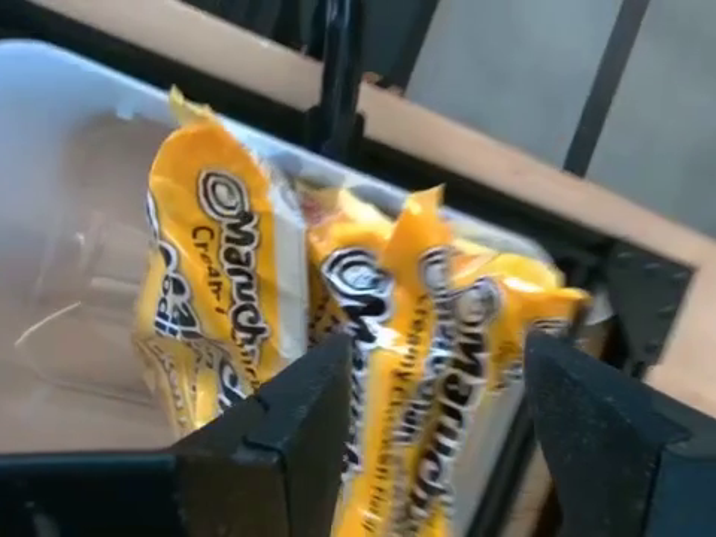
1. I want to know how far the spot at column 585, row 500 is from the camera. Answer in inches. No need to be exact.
Roughly 3 in.
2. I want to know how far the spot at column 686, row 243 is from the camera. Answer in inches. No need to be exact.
Roughly 11 in.
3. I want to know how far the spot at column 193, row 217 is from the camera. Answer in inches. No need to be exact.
Roughly 5 in.
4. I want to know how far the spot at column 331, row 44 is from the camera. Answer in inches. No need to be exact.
Roughly 7 in.
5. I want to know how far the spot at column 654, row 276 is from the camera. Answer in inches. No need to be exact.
Roughly 10 in.
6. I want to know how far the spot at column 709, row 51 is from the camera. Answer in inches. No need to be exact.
Roughly 33 in.
